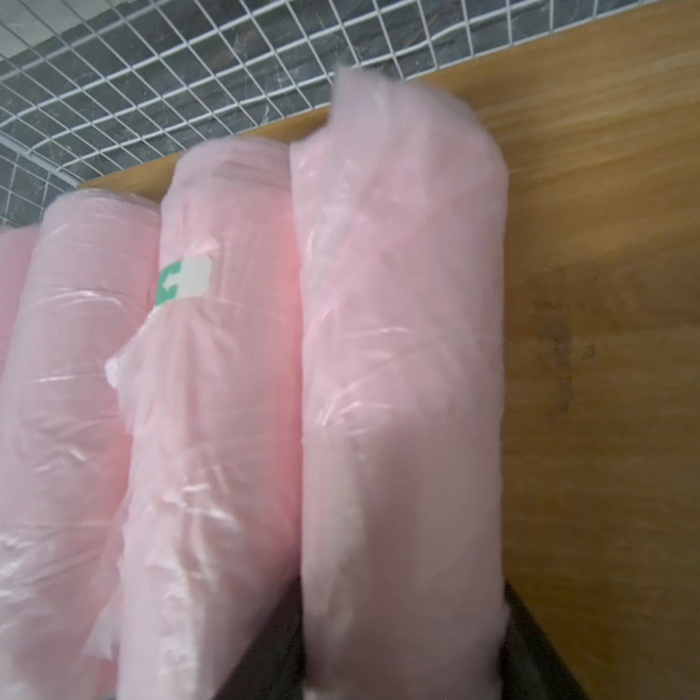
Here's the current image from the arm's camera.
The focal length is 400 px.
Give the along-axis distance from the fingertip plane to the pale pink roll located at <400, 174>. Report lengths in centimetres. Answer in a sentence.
Ignoring sideways offset, the pale pink roll located at <400, 174> is ahead of the fingertips along the gripper's pointing direction by 2.7 cm.
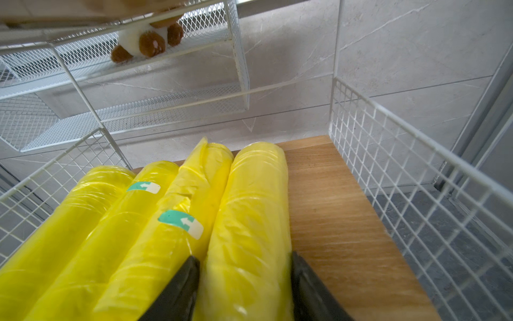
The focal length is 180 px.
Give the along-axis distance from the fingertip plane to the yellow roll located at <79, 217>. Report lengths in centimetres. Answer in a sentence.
Ignoring sideways offset, the yellow roll located at <79, 217> is ahead of the fingertips along the gripper's pointing direction by 4.7 cm.
